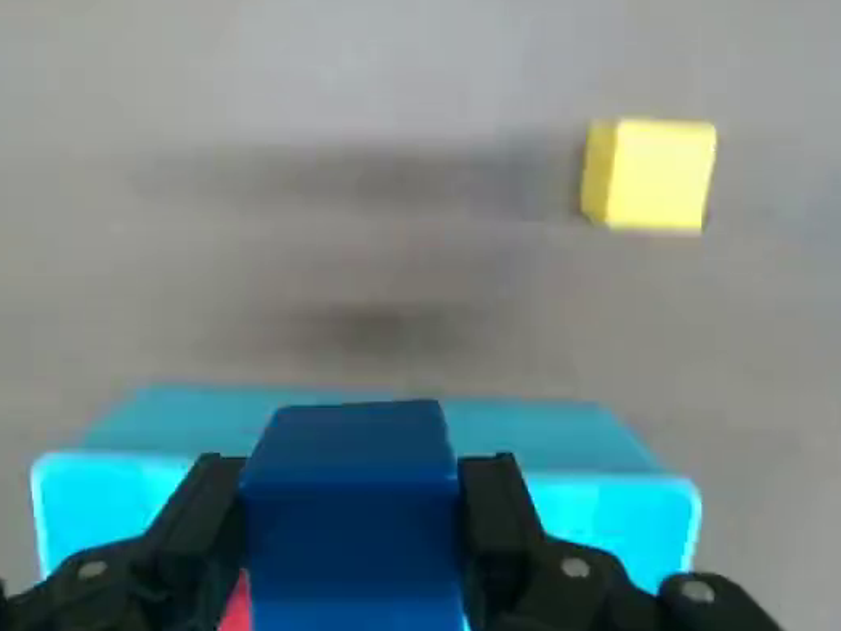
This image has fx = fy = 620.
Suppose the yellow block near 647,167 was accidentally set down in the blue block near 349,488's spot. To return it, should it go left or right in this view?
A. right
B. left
A
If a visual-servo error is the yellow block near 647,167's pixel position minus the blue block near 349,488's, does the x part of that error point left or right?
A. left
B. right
B
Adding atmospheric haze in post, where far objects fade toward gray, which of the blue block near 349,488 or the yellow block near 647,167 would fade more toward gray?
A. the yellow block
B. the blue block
A
